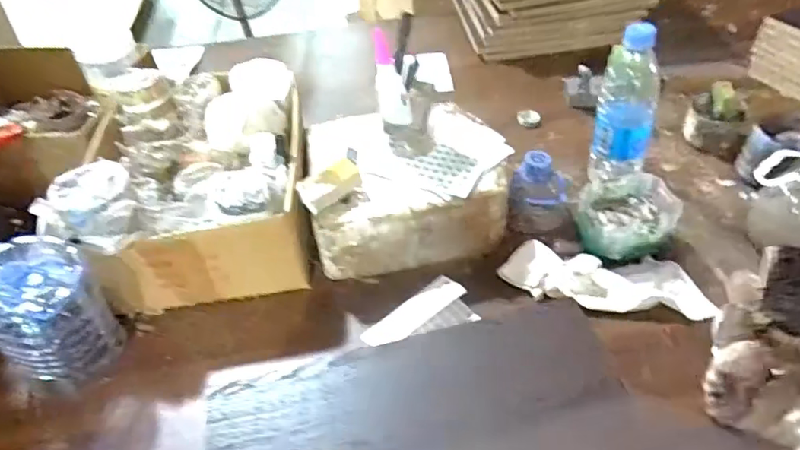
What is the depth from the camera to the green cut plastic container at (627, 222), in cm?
66.4
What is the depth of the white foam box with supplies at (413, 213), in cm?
69.3
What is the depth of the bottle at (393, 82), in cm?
61.5
